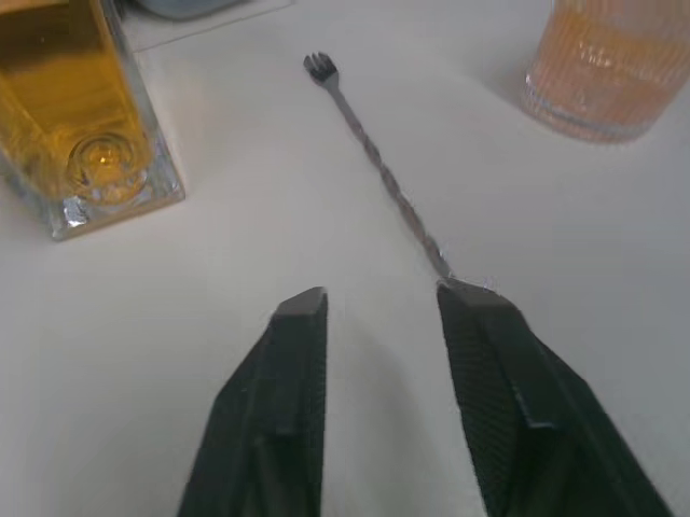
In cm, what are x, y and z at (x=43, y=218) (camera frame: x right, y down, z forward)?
(-11.0, -1.5, 15.5)

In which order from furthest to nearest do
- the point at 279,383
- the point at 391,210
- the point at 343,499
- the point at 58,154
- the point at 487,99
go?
the point at 487,99
the point at 391,210
the point at 58,154
the point at 343,499
the point at 279,383

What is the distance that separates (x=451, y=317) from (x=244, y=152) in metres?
0.139

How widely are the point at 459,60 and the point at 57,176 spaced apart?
0.213 metres

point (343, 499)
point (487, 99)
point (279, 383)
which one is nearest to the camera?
point (279, 383)

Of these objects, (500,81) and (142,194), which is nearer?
(142,194)

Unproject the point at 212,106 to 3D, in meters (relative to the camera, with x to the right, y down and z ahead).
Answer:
(-0.065, -0.078, 0.214)

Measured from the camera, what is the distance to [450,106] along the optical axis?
218 mm

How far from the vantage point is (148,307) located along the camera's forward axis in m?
0.146

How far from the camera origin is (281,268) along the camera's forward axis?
0.156 meters

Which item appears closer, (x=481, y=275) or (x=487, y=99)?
(x=481, y=275)

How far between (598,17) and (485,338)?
0.169 meters

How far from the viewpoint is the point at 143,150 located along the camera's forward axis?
15.0 centimetres

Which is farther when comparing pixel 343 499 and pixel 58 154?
pixel 58 154

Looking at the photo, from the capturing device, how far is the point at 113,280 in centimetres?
15.2

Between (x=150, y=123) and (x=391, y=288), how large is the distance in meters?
0.104

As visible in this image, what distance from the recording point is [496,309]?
0.244 ft

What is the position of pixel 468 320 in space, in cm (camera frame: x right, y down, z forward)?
(2.3, 1.1, 7.7)

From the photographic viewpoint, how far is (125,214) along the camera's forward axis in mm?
165

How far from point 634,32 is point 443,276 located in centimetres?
12.5

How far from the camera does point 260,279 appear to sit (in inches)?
6.04

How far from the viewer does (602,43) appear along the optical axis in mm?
172

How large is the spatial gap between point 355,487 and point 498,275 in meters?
0.090
